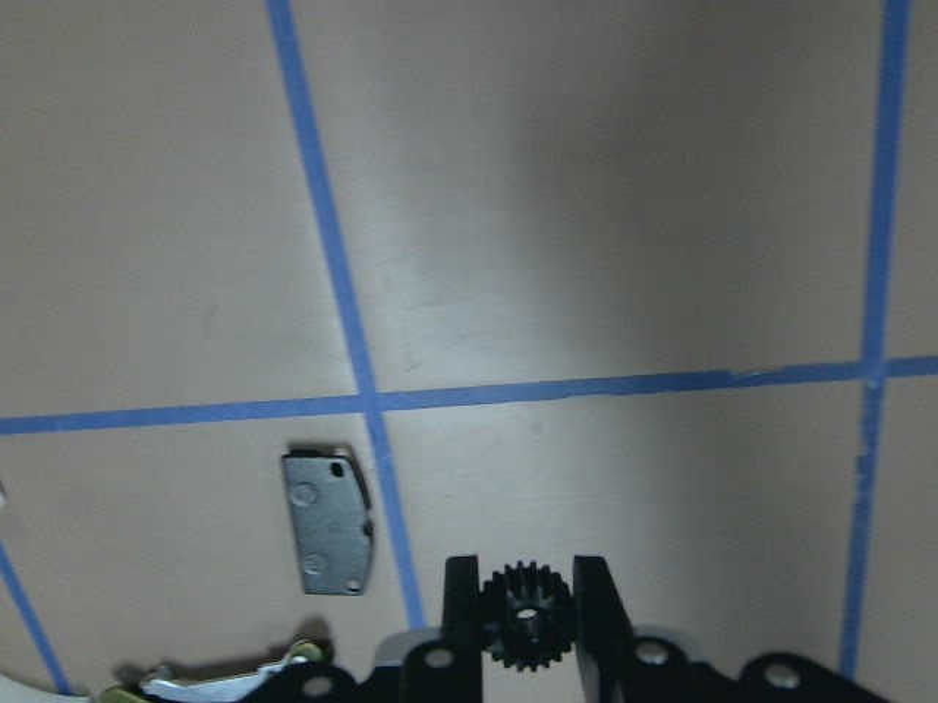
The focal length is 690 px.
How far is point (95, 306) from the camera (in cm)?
34.3
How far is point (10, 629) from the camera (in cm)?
43.6
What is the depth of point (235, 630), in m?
0.424
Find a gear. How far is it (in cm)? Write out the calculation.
Position in the image: (525, 599)
Endpoints: (523, 567), (532, 670)
Span in pixels = sqrt((532 - 523)^2 + (670 - 567)^2) = 103 px
Physical span: about 2.1 cm
Distance from the camera = focal length * physical span / span in pixels = 690 * 2.1 / 103 = 14.1 cm
